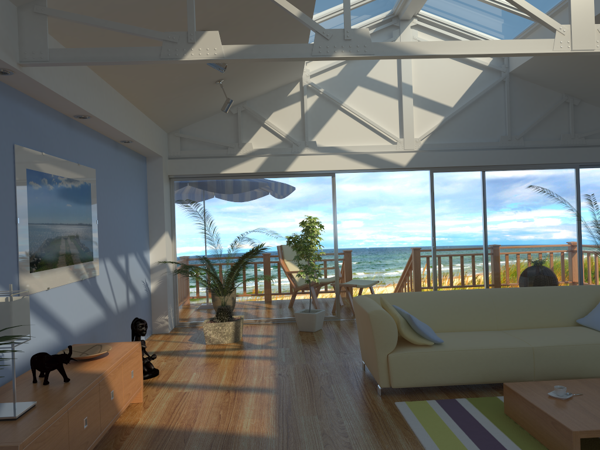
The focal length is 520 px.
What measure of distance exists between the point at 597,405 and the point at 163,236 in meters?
4.97

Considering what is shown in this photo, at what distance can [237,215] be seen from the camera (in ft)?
22.7

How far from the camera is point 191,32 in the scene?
2.91m

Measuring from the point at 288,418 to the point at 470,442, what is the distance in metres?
1.17

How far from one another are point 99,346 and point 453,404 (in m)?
2.48

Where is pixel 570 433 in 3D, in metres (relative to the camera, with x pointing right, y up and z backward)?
(1.37, -1.06, -2.63)

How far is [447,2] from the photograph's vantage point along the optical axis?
6.42m

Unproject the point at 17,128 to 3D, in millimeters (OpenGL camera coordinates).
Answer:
(-1758, 600, -3237)

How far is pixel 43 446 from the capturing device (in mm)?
2279

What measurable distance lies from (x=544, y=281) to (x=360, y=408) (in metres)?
4.53

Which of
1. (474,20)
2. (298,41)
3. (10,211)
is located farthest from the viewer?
(474,20)

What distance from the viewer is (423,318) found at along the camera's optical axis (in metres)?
4.47

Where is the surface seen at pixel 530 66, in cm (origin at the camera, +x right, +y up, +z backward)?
(295, 202, -664)

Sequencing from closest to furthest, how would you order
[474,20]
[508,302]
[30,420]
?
[30,420] → [508,302] → [474,20]

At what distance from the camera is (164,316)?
6470 mm

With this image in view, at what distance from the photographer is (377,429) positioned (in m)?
3.24

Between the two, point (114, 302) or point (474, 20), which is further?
point (474, 20)

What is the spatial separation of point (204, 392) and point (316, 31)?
9.21 ft

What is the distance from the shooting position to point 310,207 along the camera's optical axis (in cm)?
698

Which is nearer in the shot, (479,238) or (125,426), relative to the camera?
(125,426)

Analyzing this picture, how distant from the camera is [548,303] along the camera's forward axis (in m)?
4.55

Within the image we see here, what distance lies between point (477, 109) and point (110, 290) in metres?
5.20

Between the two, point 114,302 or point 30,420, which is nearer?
point 30,420
